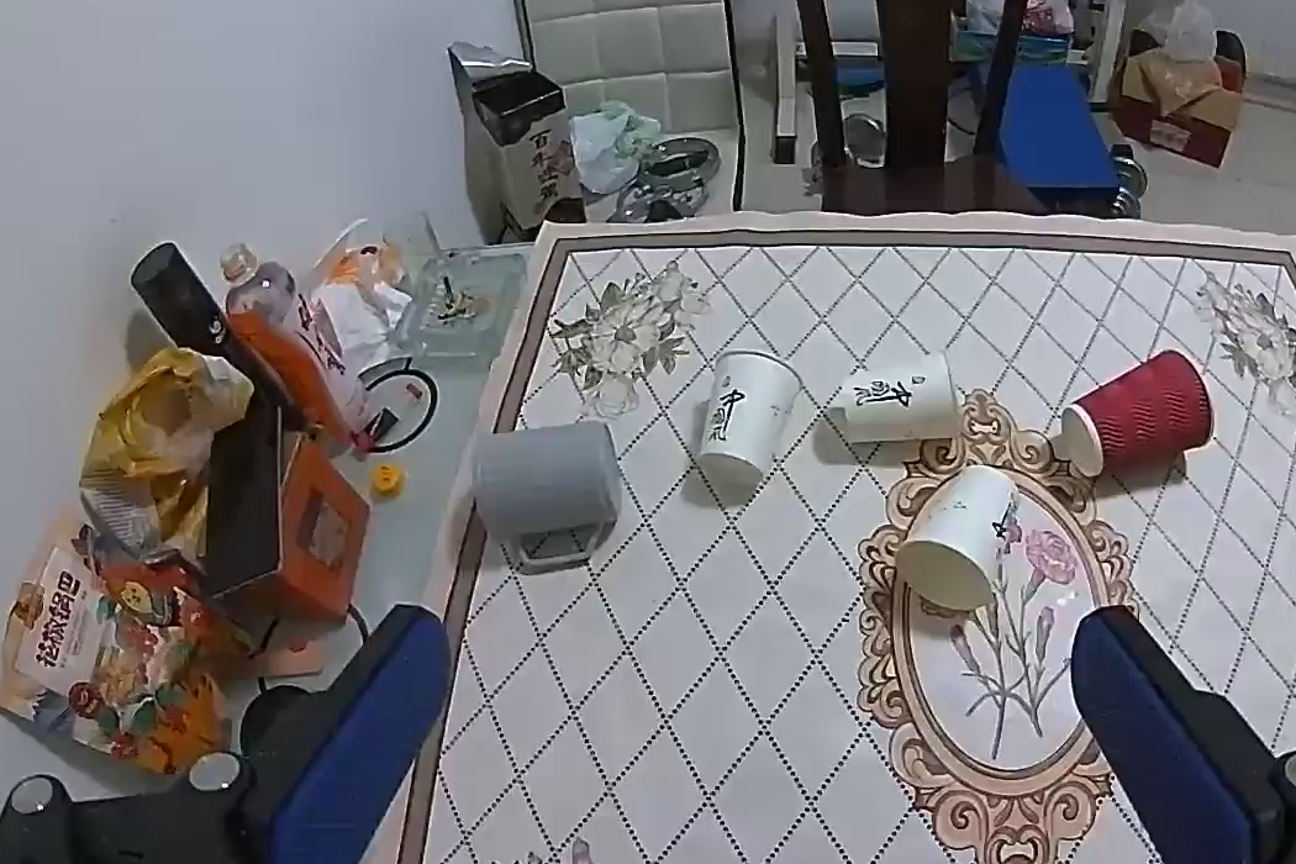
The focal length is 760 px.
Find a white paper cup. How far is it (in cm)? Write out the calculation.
Location: (753, 390)
Edge pixels: (719, 479), (766, 354)
Size in the image = sqrt((766 - 719)^2 + (479 - 354)^2) = 134 px
Actual size: about 10.5 cm
Depth = focal length * actual size / size in the image = 760 * 10.5 / 134 = 59.6 cm
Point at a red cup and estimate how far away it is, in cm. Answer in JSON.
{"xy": [1152, 412], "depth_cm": 54.2}
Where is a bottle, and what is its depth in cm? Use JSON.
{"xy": [273, 317], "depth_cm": 53.9}
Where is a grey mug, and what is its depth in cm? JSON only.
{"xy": [541, 479], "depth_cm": 54.0}
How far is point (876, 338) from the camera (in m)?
0.697
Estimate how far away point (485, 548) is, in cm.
59.0
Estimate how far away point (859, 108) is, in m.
2.187
